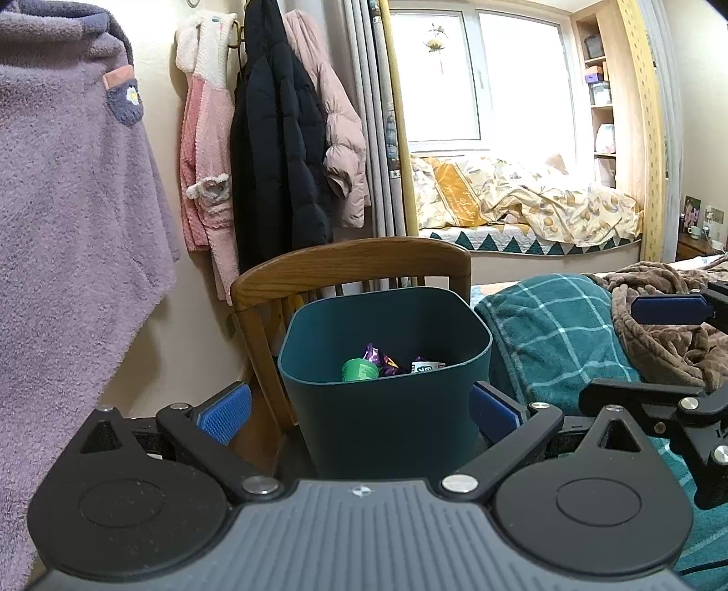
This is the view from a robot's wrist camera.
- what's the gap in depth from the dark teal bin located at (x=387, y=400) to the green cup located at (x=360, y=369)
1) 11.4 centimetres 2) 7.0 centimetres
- 1
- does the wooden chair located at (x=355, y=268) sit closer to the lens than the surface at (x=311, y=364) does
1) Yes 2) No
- 2
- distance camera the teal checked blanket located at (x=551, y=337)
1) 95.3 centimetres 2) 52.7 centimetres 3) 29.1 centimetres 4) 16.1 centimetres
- 2
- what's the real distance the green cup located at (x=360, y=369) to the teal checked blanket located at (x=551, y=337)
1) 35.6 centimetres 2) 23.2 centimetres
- 1
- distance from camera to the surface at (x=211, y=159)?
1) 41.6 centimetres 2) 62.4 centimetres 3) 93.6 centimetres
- 3
